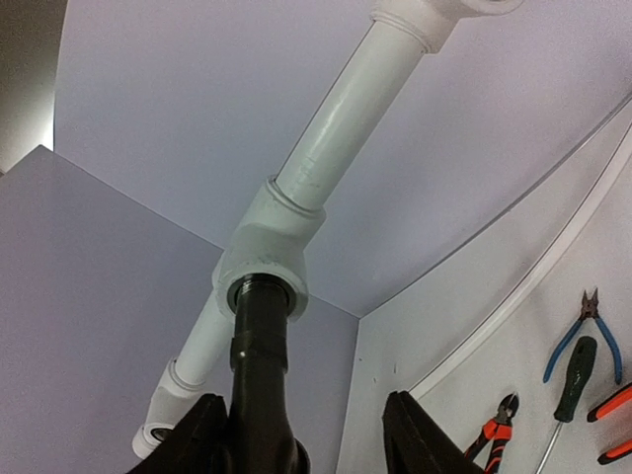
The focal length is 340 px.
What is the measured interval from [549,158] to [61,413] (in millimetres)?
948

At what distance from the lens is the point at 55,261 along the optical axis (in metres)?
0.558

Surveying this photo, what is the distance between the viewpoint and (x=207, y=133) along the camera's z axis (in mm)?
588

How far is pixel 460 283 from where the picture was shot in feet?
1.881

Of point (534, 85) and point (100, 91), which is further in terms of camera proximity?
point (100, 91)

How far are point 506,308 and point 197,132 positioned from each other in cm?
60.6

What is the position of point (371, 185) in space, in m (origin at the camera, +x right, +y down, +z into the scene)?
(0.113, -0.094, 0.598)

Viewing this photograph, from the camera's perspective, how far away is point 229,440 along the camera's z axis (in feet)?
0.253

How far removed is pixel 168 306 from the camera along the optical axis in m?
0.646

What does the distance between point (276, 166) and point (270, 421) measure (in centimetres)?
56.2

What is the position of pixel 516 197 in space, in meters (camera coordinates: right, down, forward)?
(0.384, -0.075, 0.543)

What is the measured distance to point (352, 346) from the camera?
2.680ft

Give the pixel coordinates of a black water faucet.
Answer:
(259, 346)

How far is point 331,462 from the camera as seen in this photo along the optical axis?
1.980 feet

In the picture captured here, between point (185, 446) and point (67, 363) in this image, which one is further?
point (67, 363)

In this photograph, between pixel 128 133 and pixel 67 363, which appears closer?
pixel 67 363

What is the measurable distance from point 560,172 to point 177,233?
794 mm

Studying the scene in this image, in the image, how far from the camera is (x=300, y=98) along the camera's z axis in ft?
1.678
